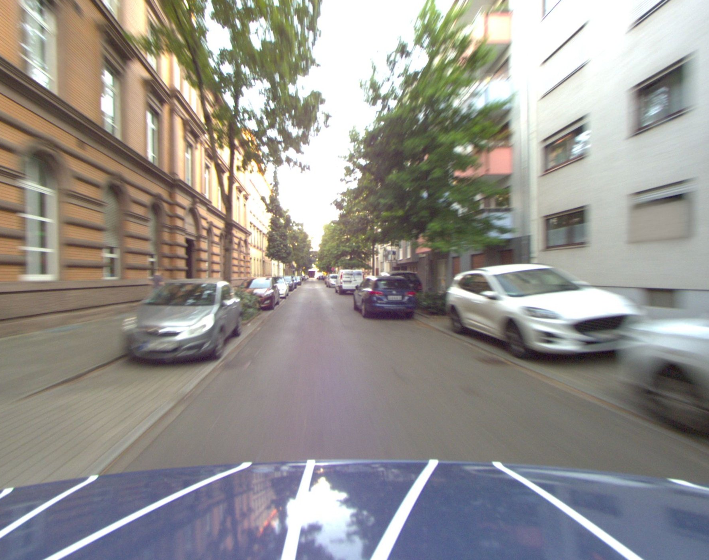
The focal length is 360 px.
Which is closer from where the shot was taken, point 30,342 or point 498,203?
point 30,342

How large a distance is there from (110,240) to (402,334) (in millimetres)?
10112

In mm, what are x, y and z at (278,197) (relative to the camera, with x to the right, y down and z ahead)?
(-6198, -6542, 28386)

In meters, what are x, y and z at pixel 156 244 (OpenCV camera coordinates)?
(-8.76, -1.59, 15.03)

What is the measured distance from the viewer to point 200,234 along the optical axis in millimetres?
19648

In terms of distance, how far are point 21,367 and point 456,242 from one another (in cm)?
1162

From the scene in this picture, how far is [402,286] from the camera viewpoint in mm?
12229

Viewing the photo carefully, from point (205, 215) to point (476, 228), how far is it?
48.9 feet

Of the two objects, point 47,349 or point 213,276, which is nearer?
point 47,349

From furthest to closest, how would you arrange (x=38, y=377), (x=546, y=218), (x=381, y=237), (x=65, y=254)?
(x=381, y=237)
(x=546, y=218)
(x=65, y=254)
(x=38, y=377)

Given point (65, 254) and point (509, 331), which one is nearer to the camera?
point (509, 331)

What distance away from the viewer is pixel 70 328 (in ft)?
28.9

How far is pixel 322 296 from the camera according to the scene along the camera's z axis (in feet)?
77.6

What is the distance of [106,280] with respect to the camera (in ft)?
37.1

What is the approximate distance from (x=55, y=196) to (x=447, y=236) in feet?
38.5

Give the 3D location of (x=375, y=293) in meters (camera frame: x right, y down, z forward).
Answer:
(0.63, 0.46, 12.16)

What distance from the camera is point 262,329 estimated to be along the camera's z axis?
1097 cm

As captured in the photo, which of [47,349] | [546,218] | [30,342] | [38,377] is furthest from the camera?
[546,218]

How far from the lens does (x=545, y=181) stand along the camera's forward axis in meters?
13.8

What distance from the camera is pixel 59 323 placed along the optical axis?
27.7 ft

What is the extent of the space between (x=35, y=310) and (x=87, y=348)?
6.98 ft

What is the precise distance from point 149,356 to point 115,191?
28.9 feet

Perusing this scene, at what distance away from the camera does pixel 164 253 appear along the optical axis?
15.2 m
